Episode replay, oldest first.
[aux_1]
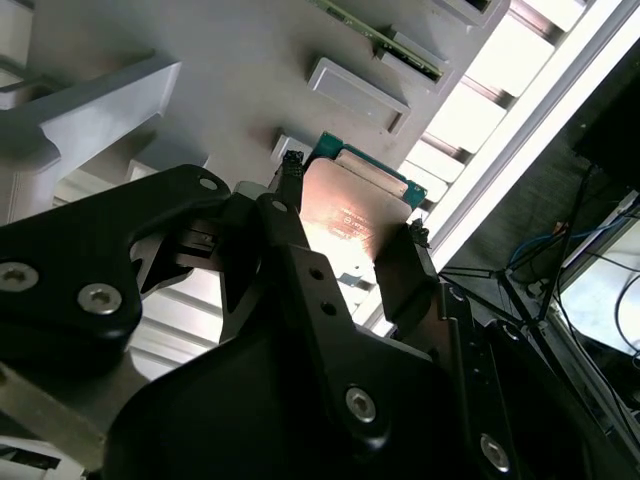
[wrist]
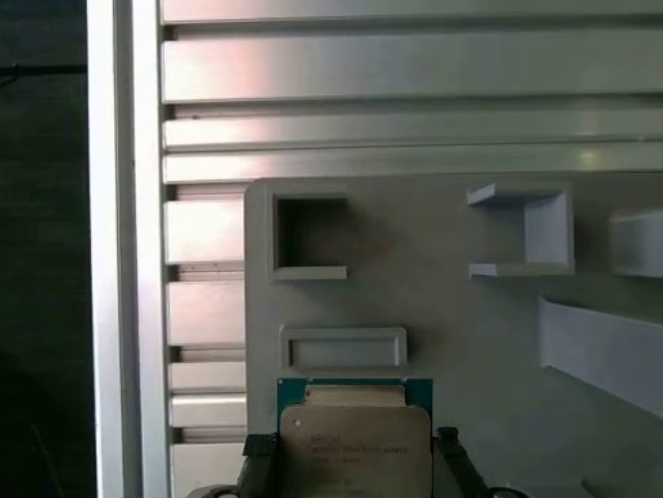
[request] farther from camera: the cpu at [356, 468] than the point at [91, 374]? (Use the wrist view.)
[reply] No
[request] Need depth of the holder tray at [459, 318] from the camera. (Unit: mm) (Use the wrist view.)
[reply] 260
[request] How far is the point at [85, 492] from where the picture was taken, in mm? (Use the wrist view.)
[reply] 1095
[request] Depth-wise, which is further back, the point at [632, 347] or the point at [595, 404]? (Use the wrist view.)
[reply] point at [595, 404]
